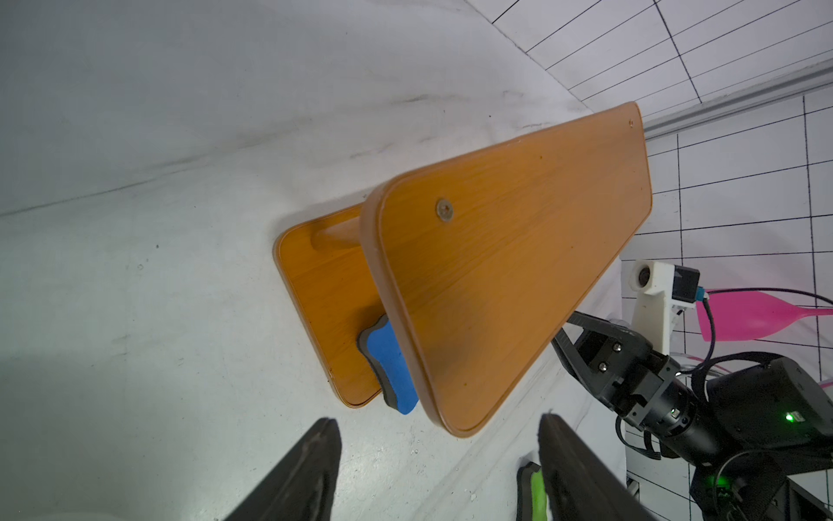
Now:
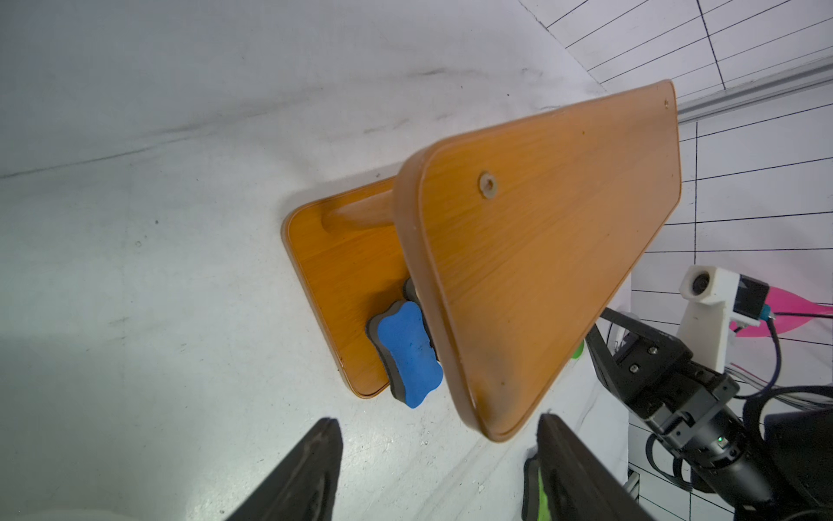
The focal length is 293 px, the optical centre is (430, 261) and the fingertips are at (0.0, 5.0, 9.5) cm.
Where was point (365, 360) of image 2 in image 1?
[354, 370]
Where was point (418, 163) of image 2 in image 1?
[379, 195]
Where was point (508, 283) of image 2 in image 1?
[468, 295]
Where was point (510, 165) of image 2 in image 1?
[467, 191]
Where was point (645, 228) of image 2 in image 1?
[613, 238]
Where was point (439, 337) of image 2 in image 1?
[403, 345]
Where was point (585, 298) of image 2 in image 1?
[550, 305]
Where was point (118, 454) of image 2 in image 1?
[119, 463]
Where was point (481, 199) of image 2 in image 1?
[439, 222]
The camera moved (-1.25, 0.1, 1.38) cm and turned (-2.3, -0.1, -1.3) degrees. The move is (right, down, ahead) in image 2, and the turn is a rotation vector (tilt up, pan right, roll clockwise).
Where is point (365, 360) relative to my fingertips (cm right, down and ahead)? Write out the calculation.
Match in image 1: (354, 370)
Lens distortion: small
Corrected for the turn = (354, 370) rotated by (2.3, 0.1, 1.3) degrees = (353, 355)
Shift in x = 353 - 365 = -12 px
Pixels from centre = 353 - 430 = -77 px
Depth = (focal length * move right - pixels from centre * move ahead) / shift = (293 * (-1.25) - (-77) * 1.38) / (-12) = (-366.25 - (-106.26)) / (-12) = -259.99 / (-12) = 21.7 cm
Right of the camera ~ -4.9 cm
Down from the camera ~ 6.9 cm
Offset = (right, down, depth) - fingertips = (-4.9, 6.9, 21.7) - (0.0, 5.0, 9.5) = (-4.9, 1.9, 12.2) cm
Would the fingertips close on that exact spot? no
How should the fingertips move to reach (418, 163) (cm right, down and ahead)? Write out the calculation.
Match in image 1: (379, 195)
Lens distortion: small
Corrected for the turn = (379, 195) rotated by (2.3, 0.1, 1.3) degrees = (381, 181)
Shift in x = 381 - 418 = -37 px
Pixels from centre = 381 - 430 = -49 px
Depth = (focal length * move right - pixels from centre * move ahead) / shift = (293 * (-1.25) - (-49) * 1.38) / (-37) = (-366.25 - (-67.62)) / (-37) = -298.63 / (-37) = 8.1 cm
Right of the camera ~ -0.3 cm
Down from the camera ~ -2.5 cm
Offset = (right, down, depth) - fingertips = (-0.3, -2.5, 8.1) - (0.0, 5.0, 9.5) = (-0.3, -7.5, -1.4) cm
Would the fingertips close on that exact spot? no
